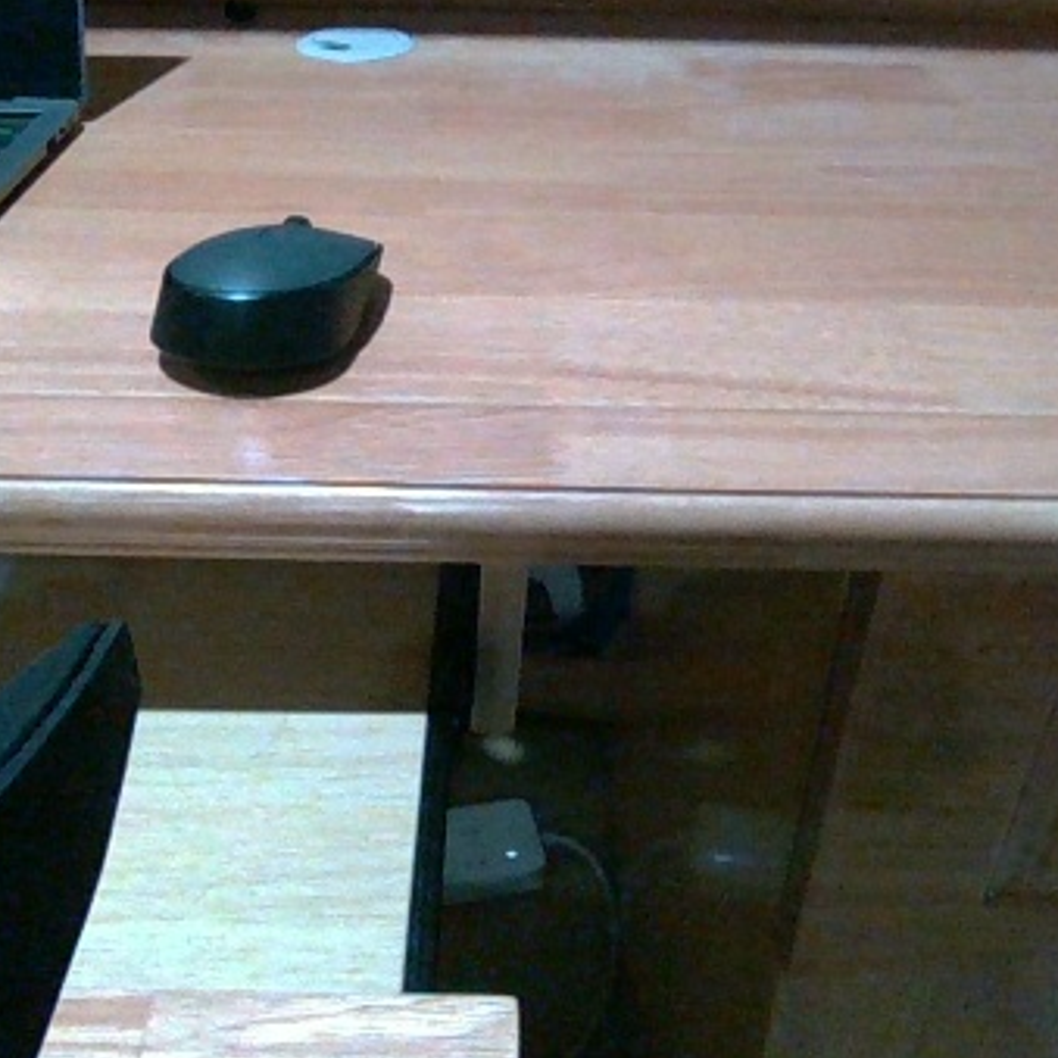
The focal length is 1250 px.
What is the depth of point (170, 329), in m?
0.359
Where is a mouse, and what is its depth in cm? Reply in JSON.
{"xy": [263, 301], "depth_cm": 34.9}
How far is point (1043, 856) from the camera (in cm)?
40.1
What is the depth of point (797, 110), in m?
0.592
